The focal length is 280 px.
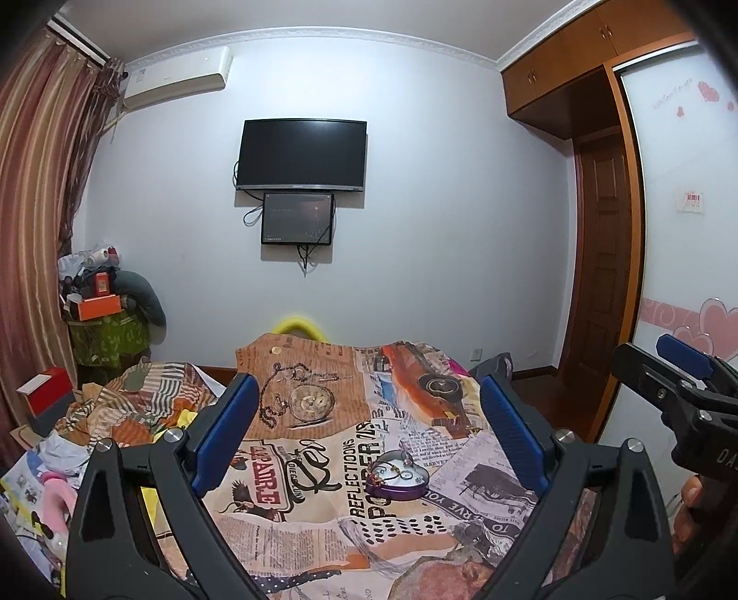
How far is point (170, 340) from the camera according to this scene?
151.2cm

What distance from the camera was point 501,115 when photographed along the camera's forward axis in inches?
63.81

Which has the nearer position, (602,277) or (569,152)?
(602,277)

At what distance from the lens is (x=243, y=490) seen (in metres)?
0.343

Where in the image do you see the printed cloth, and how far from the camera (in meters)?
(322,530), 0.288 meters

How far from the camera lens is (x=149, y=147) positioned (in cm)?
126.3

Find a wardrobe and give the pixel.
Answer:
[692,230]

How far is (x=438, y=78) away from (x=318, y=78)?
0.827 meters

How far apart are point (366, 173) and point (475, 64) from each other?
1351 millimetres

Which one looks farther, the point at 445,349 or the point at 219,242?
the point at 445,349

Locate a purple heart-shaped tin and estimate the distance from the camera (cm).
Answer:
(400, 475), 40.3 cm

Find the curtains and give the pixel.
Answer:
(36, 207)

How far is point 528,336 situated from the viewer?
6.487 feet

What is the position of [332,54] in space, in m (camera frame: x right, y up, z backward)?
(-0.245, 1.621, -1.365)

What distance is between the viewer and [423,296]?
175.5 cm

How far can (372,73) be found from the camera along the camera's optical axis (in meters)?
1.438

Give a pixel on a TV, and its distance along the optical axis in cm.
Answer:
(302, 154), 141.3 cm

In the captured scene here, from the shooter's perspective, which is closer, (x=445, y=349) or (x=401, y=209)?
(x=401, y=209)

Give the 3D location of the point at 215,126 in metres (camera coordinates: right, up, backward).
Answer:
(-0.960, 1.064, -1.341)

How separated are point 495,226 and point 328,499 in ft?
6.085

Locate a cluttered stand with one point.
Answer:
(106, 314)

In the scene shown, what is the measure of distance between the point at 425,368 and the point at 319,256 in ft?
3.070

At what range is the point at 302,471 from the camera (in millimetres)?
433
